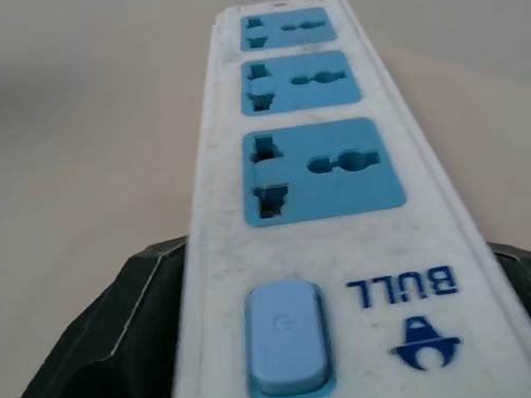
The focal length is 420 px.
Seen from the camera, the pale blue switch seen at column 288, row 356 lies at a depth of 6.2cm.
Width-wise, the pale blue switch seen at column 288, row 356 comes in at 1.2cm.
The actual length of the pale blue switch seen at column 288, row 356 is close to 1.7cm.
